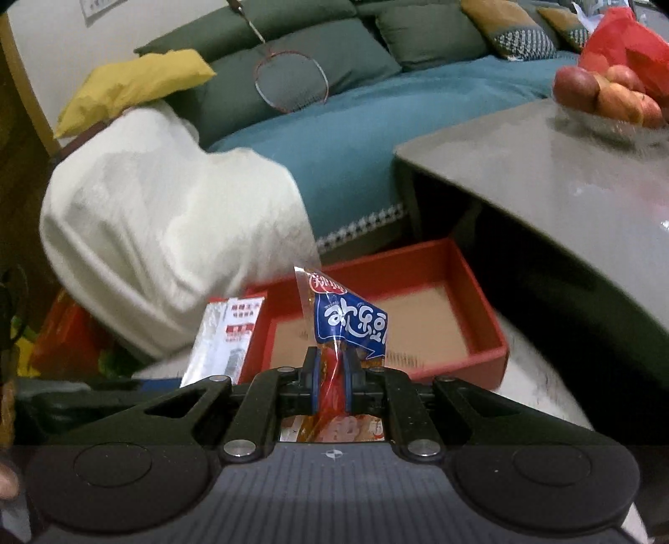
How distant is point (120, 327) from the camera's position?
391 mm

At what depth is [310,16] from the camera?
29.27 inches

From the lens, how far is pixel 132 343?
425 mm

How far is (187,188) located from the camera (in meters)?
0.502

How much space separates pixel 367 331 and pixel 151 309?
358 millimetres

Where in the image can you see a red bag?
(627, 42)

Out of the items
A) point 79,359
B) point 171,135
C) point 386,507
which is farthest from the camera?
point 171,135

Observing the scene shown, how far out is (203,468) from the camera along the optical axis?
4.6 cm

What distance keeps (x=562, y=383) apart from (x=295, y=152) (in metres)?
0.498

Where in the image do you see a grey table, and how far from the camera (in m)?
(542, 175), 0.274 m

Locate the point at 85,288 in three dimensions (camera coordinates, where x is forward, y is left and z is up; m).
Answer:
(0.333, 0.348, -0.009)

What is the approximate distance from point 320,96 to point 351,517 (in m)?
0.944

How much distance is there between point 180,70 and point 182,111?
0.211 metres

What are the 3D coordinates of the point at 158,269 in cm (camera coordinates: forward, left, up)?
(37.3, 23.7, 1.8)

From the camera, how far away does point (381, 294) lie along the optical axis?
0.431m

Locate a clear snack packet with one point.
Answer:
(349,320)

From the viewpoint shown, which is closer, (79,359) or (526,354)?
(526,354)

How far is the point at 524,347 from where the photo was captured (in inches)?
11.91

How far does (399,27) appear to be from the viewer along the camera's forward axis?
2.814ft

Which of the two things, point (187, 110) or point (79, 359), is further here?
point (187, 110)
